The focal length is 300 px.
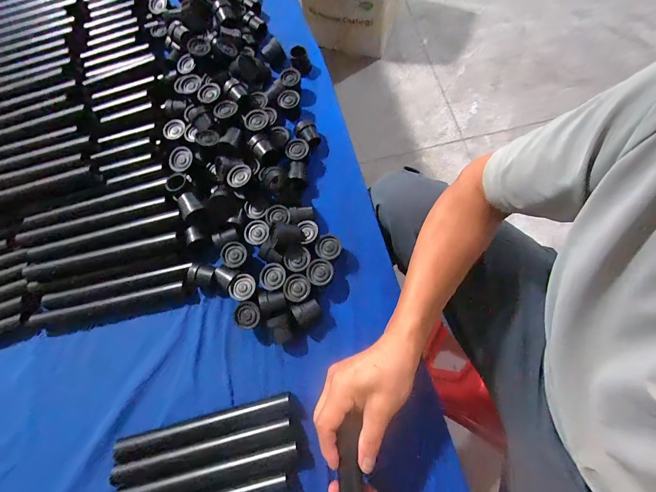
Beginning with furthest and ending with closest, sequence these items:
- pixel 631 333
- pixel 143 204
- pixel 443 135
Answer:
pixel 443 135 → pixel 143 204 → pixel 631 333

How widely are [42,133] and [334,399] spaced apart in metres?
0.57

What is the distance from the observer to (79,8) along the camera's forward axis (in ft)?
1.79

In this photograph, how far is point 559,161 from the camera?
0.26 meters

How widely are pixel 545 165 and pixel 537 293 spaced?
0.742 ft

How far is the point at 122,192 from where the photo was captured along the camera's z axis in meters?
0.43

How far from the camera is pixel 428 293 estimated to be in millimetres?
335

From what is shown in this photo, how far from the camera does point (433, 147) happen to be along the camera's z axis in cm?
122.4

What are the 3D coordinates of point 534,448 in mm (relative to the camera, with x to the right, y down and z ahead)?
(290, 284, 419)

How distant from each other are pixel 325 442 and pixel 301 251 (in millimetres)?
217

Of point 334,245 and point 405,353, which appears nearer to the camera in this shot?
point 405,353

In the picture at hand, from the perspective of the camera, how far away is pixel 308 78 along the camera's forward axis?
516 mm

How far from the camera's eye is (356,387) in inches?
11.60

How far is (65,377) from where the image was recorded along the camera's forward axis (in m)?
0.42

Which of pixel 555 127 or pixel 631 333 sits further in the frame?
pixel 555 127

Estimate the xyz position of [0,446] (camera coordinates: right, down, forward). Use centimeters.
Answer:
(-43.5, 26.7, 39.8)

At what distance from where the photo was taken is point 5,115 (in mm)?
473

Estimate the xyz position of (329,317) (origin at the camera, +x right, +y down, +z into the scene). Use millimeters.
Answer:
(2, 97, 404)

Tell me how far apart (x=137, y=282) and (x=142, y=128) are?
24.3 cm

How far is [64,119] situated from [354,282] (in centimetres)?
50.6

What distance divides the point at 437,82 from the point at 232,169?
1.16 meters

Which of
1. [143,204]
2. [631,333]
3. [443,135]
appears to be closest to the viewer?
[631,333]

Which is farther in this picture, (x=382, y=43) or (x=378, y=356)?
(x=382, y=43)
